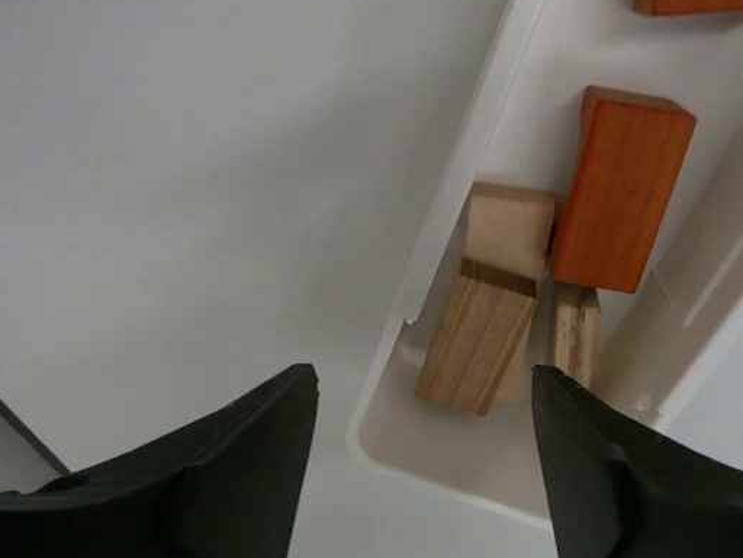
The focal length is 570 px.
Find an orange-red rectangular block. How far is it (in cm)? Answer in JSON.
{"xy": [636, 135], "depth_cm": 16.9}
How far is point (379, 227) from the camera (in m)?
0.227
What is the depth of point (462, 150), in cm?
14.9
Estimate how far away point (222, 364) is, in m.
0.270
